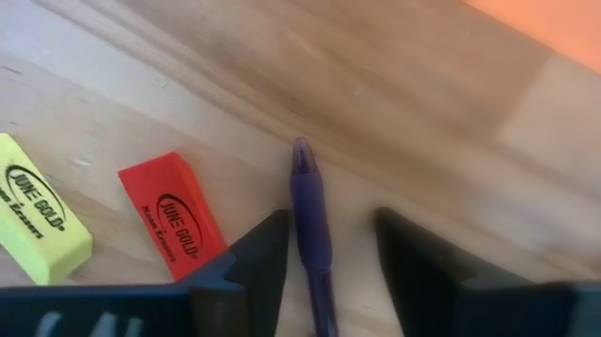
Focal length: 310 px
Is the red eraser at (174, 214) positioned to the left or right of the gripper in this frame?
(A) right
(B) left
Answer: (B) left
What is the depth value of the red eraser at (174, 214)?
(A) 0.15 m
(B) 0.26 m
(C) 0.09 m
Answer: (C) 0.09 m
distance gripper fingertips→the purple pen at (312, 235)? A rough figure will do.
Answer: 0.02 m
